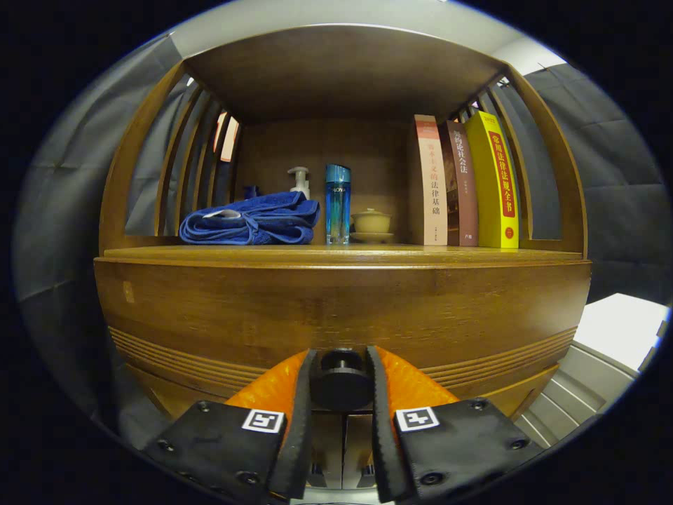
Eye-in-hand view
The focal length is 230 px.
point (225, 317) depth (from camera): 15 cm
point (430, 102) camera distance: 40 cm
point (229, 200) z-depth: 52 cm
